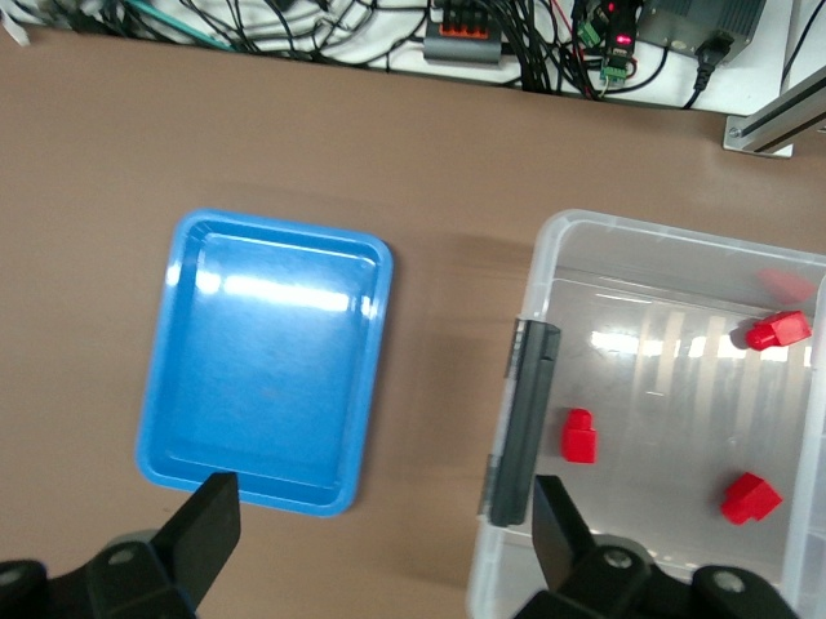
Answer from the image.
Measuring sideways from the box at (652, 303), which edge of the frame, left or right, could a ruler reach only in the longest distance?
Left
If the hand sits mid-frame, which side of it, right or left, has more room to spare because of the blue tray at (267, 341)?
Right
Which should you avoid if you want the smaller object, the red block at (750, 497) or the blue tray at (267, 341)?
The blue tray
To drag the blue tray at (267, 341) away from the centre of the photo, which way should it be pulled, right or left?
Left
